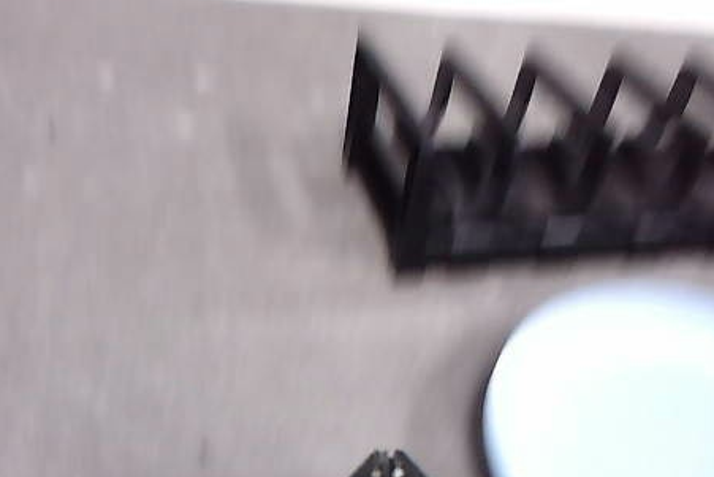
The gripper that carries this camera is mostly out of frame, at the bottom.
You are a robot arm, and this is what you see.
The lateral move that lines the hand up with the black rack at pixel x=493, y=195 is 55 mm right.
The approach-axis offset between the TCP and the black rack at pixel x=493, y=195 is 256 mm.
Viewed through the wrist-mounted camera, the black rack at pixel x=493, y=195 is displaced vertically from the gripper's boresight by 7 mm up.
